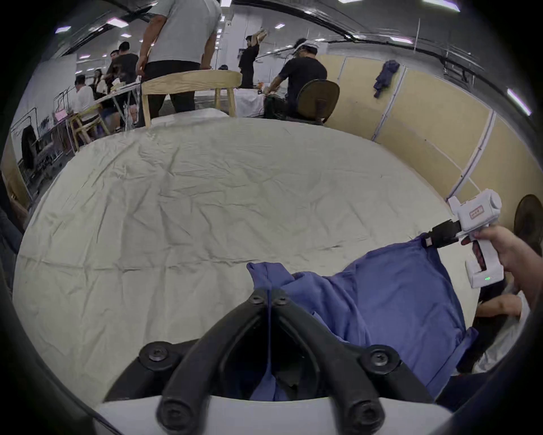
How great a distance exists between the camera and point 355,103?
4.868 feet

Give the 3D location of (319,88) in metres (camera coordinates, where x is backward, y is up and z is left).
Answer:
(-0.983, 1.045, -0.387)

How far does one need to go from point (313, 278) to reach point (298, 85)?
1.474 meters

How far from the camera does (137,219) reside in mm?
218

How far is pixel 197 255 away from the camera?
206 millimetres

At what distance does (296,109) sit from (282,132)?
826 millimetres

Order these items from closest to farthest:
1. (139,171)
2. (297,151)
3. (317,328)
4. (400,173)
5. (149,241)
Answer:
(317,328)
(149,241)
(139,171)
(297,151)
(400,173)

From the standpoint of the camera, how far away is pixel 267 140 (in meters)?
0.505

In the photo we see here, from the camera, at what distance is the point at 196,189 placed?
290mm

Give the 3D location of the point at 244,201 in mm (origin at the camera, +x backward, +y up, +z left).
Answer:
(-289, 30, 50)

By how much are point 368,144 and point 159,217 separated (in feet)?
3.798

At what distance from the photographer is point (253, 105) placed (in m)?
1.454

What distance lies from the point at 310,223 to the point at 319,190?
0.365 feet

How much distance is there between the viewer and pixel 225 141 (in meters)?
0.457

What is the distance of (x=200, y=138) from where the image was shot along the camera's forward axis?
453 mm

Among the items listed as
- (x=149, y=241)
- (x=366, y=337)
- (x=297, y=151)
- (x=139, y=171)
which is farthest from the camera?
(x=297, y=151)

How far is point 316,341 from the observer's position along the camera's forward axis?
0.202 ft

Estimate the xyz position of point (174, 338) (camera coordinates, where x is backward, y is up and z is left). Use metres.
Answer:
(-0.129, -0.138, 0.111)

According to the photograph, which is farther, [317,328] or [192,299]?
[192,299]

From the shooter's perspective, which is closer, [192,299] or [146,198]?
[192,299]

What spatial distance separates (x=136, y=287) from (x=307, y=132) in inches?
31.36

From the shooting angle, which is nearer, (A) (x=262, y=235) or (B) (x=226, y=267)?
(B) (x=226, y=267)

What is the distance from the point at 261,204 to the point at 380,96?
77.39 inches
